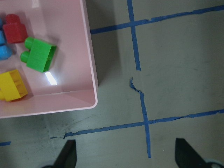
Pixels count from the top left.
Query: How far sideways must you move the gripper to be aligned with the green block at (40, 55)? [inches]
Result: I'd say 6.5 inches left.
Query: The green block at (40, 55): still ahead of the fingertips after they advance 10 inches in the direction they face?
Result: nope
